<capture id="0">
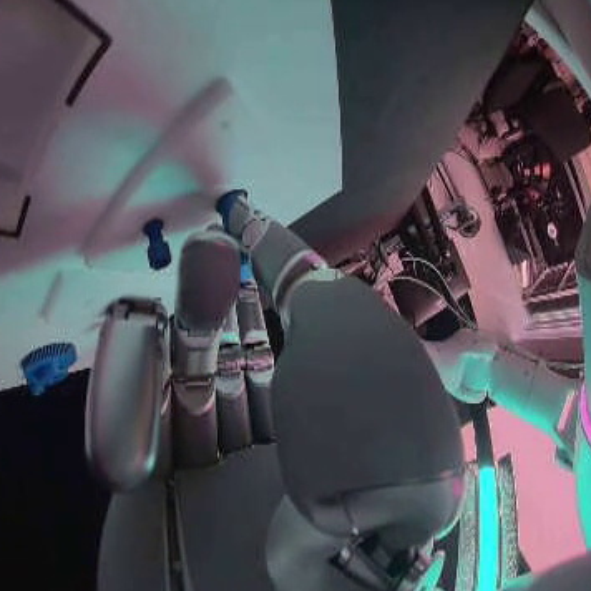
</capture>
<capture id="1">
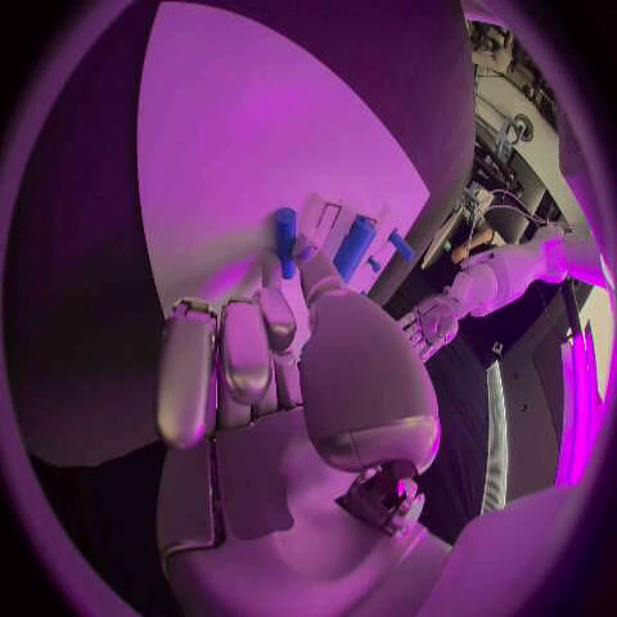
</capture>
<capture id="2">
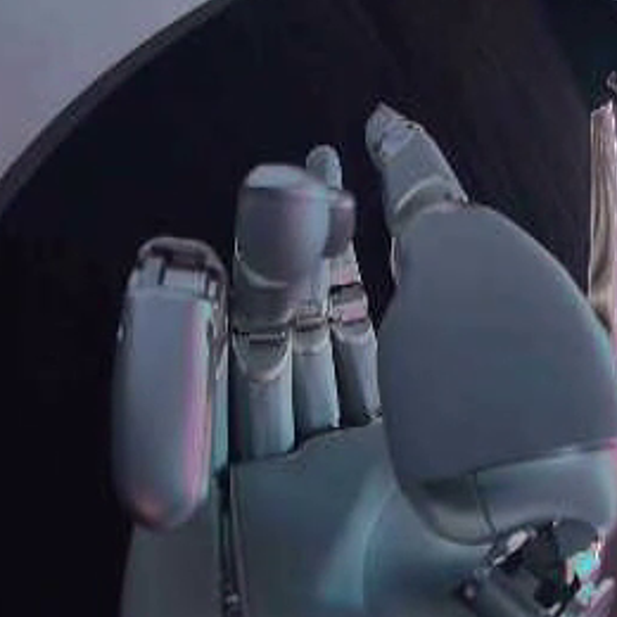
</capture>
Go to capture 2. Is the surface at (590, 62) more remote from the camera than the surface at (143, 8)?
yes
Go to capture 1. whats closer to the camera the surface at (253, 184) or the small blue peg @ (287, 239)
the surface at (253, 184)
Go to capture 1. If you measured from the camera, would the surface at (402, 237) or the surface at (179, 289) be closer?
the surface at (179, 289)
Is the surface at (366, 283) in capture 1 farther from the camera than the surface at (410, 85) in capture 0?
yes
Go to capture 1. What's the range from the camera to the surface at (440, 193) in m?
0.293 meters
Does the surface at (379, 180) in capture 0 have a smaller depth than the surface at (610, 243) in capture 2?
yes
